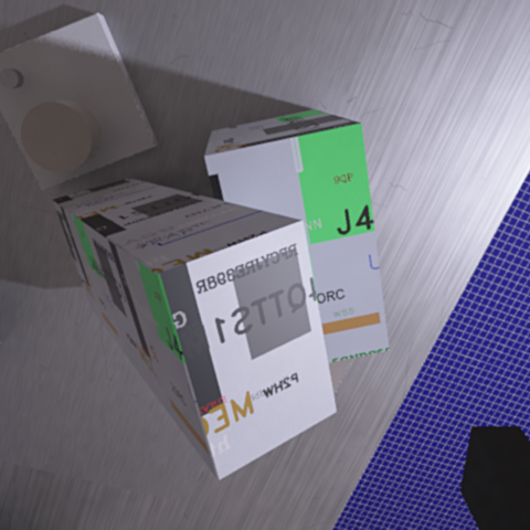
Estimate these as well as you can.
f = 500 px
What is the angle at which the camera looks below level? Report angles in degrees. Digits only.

70

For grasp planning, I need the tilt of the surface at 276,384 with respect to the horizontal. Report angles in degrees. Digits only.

27

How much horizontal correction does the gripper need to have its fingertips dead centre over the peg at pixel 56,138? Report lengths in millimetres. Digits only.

88

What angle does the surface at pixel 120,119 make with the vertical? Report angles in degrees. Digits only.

90

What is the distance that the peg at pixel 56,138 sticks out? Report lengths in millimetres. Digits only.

21

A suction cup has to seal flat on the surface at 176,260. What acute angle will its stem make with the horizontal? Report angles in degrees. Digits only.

0

